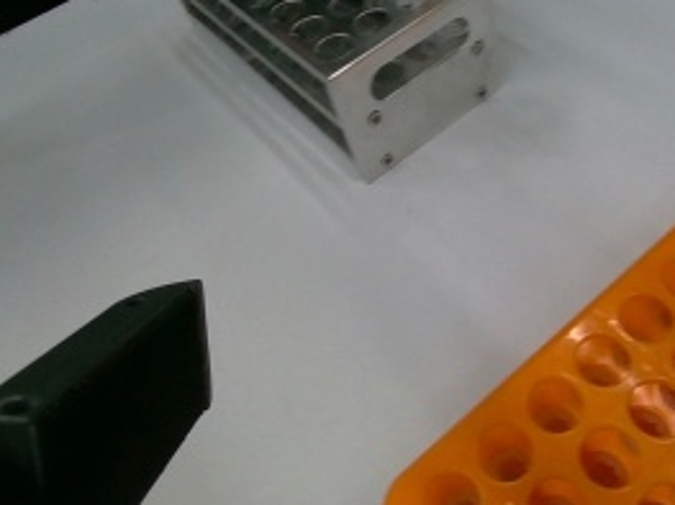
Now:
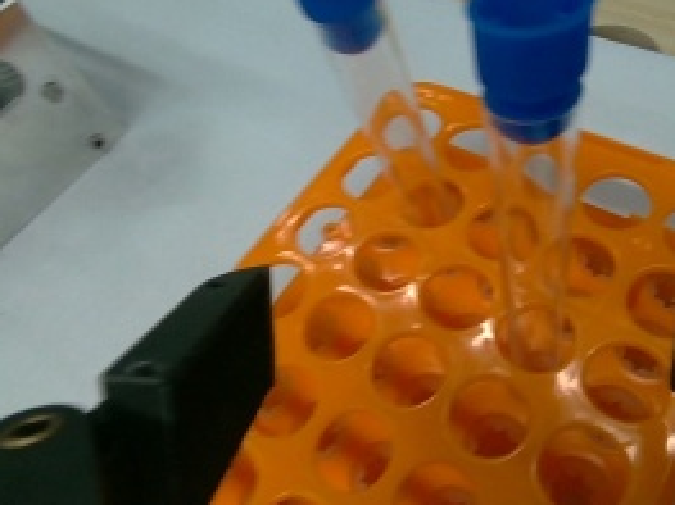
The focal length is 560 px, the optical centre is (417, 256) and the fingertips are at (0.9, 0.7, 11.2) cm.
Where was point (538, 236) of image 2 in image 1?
out of view
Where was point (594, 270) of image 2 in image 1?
out of view
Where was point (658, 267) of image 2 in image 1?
out of view
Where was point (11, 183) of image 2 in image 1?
[428, 112]
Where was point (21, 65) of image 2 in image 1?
[472, 24]
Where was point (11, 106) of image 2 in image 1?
[452, 54]
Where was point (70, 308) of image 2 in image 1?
[467, 219]
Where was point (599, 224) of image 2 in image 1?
out of view
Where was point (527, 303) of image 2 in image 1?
out of view
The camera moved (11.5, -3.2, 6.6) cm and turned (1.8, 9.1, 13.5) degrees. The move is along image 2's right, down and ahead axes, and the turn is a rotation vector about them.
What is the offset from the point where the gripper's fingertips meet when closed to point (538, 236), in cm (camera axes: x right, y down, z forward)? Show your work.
Same point in image 1: out of view, so can't triangulate
Depth: about 10.8 cm
Right of the camera = (x - centre x) * depth / focal length = (538 - 417) * 10.8 / 560 = 2.3 cm
Down from the camera = (y - centre y) * depth / focal length = (236 - 256) * 10.8 / 560 = -0.4 cm
From the fingertips = (right, down, depth) - fingertips = (2.3, -0.4, 10.8) - (0.9, 0.7, 11.2) = (1.4, -1.1, -0.4) cm
Between the fingers? maybe
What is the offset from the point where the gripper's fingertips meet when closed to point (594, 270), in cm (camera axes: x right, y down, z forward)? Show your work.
Same point in image 1: out of view, so can't triangulate
Depth: about 14.5 cm
Right of the camera = (x - centre x) * depth / focal length = (594 - 417) * 14.5 / 560 = 4.6 cm
Down from the camera = (y - centre y) * depth / focal length = (270 - 256) * 14.5 / 560 = 0.4 cm
From the fingertips = (right, down, depth) - fingertips = (4.6, 0.4, 14.5) - (0.9, 0.7, 11.2) = (3.7, -0.3, 3.3) cm
Between the fingers? no
